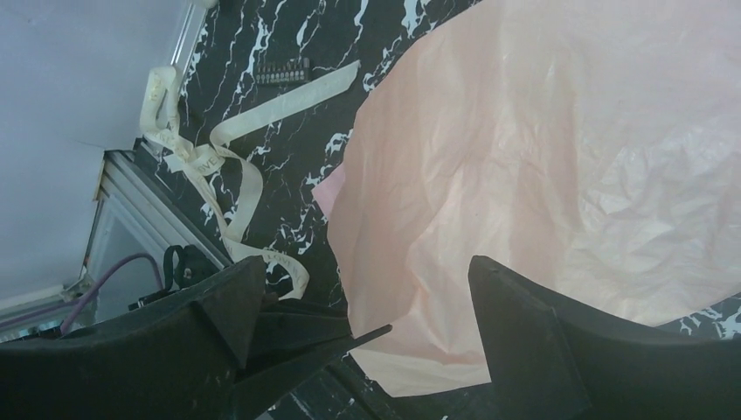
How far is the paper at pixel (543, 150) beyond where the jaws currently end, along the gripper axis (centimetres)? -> around 11.6 cm
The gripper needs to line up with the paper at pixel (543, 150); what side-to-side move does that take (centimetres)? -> 12.2 cm to the right
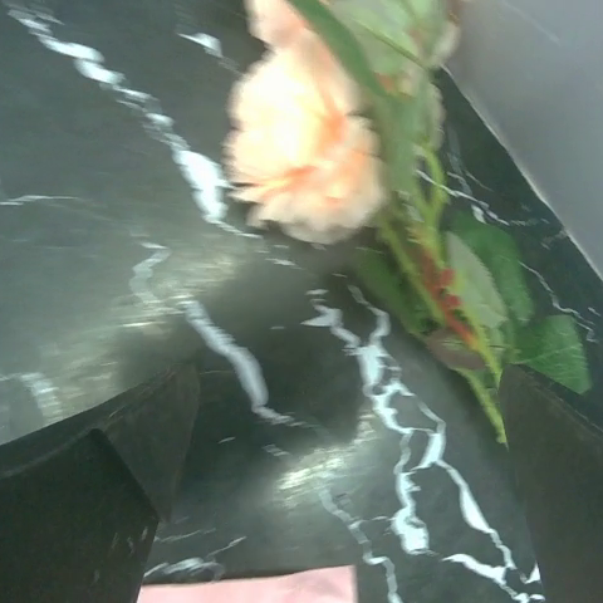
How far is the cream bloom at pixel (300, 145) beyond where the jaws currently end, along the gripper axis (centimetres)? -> around 6.3 cm
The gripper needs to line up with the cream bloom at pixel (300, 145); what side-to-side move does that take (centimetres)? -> 1.4 cm to the left
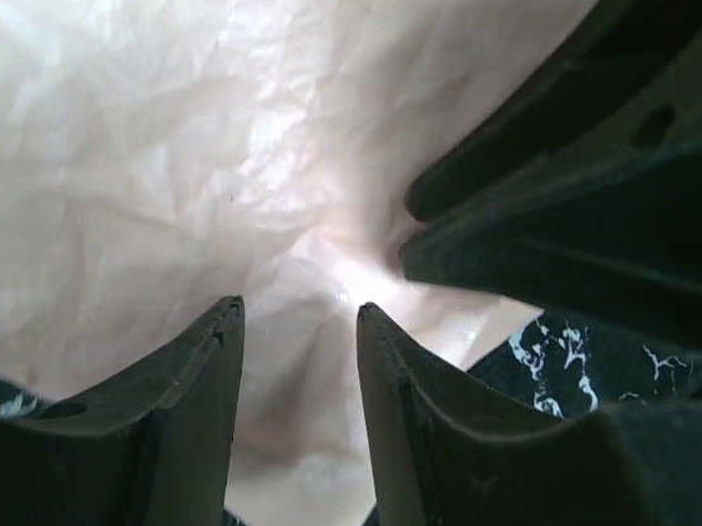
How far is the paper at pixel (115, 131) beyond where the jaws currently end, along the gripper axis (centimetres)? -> around 2.0 cm
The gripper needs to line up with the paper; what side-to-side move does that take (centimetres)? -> 4.2 cm to the left
